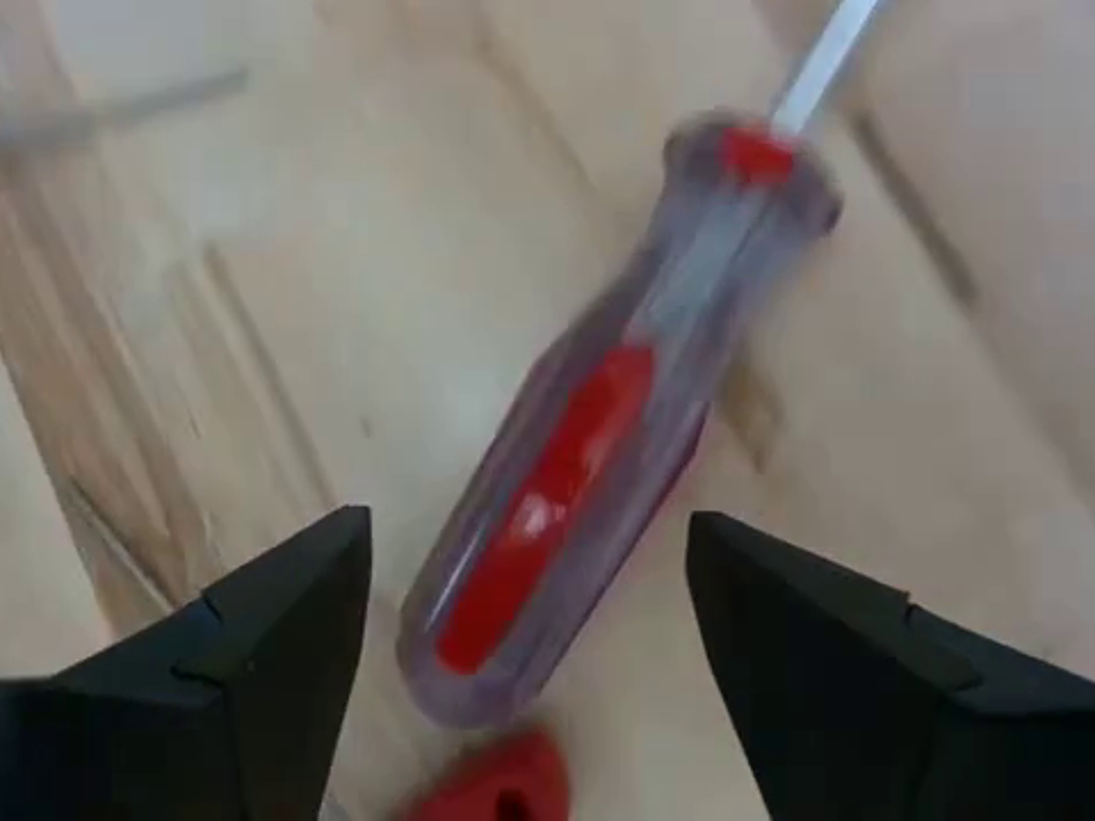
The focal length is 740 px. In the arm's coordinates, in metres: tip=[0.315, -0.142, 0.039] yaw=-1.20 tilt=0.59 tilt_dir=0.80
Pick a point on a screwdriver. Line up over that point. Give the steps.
Screwdriver: at (607, 434)
Going straight down, the gripper lands at: (540, 545)
Gap right in the image ≈ 0.011 m
Gap up in the image ≈ 0.017 m
Image right, in the arm's axes = (cos(yaw), sin(yaw)) = (cos(-1.20), sin(-1.20)) = (0.362, -0.932)
Image up, in the arm's axes = (-sin(yaw), cos(yaw)) = (0.932, 0.362)
Move = gap right * image right + gap up * image up = 0.011 * (0.362, -0.932) + 0.017 * (0.932, 0.362) = (0.020, -0.004) m
Goal = tip + move = (0.315, -0.142) + (0.020, -0.004) = (0.335, -0.146) m
Distance to move = sqrt(0.020^2 + (-0.004)^2) = 0.02040 m
Lined up before moving (within 0.02 m)? 0.02040 >= 0.02, so no
